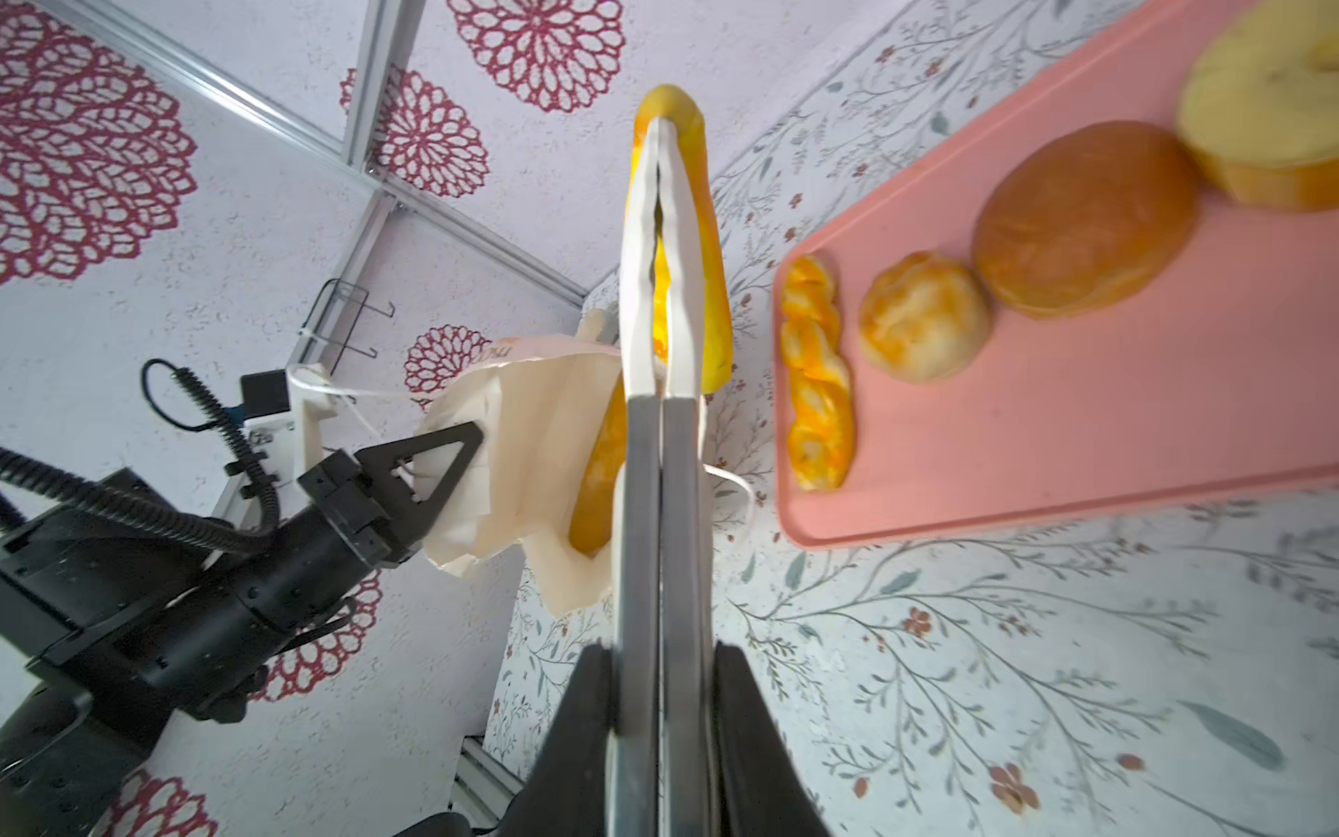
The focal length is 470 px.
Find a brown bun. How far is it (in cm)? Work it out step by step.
Pixel: (1085, 222)
Edges: (1038, 150), (1137, 291)
Apparent size = √((1137 − 1038)² + (291 − 150)²) = 172 px
True size ≈ 8.4 cm
Distance from the camera = focal length × true size ÷ apparent size = 470 × 8.4 ÷ 172 = 23.0 cm
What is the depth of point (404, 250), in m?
0.79
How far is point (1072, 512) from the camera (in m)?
0.23
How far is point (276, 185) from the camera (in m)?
0.69
